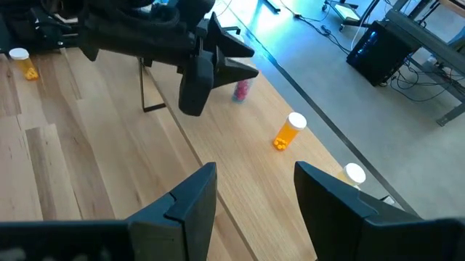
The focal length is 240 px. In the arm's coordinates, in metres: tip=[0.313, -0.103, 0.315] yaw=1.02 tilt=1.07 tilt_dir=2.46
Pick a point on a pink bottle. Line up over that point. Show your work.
Pink bottle: at (241, 88)
Where the gripper would land: below the picture
Error right in the picture ≈ 0.030 m
Error up in the picture ≈ 0.233 m
Picture right, in the arm's axes = (cos(yaw), sin(yaw)) = (cos(1.02), sin(1.02)) = (0.523, 0.852)
Picture up, in the arm's axes = (-sin(yaw), cos(yaw)) = (-0.852, 0.523)
Move = error right * picture right + error up * picture up = 0.030 * (0.523, 0.852) + 0.233 * (-0.852, 0.523) = (-0.183, 0.147) m
Goal = tip + move = (0.313, -0.103) + (-0.183, 0.147) = (0.130, 0.044) m
Distance to move = sqrt((-0.183)^2 + 0.147^2) = 0.235 m
Lined up before the move (within 0.02 m)? 0.235 >= 0.02, so no
